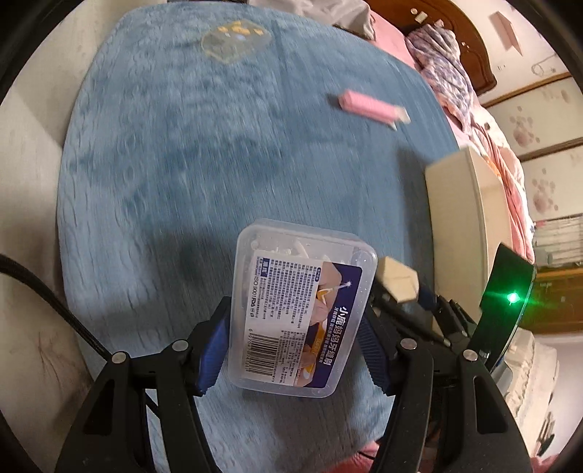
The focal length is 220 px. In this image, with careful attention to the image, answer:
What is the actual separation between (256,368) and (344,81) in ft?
1.072

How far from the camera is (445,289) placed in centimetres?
24.2

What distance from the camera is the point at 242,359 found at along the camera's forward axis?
96 mm

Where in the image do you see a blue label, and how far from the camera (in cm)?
(301,306), 9.0 cm

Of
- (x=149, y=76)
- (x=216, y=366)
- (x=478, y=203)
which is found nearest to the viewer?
(x=216, y=366)

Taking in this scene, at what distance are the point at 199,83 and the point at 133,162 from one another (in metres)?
0.099

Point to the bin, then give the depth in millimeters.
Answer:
(463, 211), 220 millimeters

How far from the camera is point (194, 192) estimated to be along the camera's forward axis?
0.153m

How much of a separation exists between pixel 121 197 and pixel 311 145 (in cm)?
17.5

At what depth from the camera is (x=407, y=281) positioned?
0.201 meters

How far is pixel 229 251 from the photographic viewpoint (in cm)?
16.0

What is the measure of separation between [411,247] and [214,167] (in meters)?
0.236

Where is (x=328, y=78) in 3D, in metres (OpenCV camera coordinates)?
(0.047, -0.211, 0.227)

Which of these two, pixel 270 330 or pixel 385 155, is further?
pixel 385 155

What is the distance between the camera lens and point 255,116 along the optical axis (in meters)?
0.180

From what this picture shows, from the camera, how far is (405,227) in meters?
0.247

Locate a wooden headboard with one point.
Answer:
(470, 40)

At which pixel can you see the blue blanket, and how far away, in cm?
[219, 164], 16.3 cm

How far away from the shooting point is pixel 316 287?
89 mm

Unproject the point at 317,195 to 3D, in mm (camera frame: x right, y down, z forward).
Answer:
(24, -43, 198)

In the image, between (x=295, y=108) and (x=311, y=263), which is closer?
(x=311, y=263)
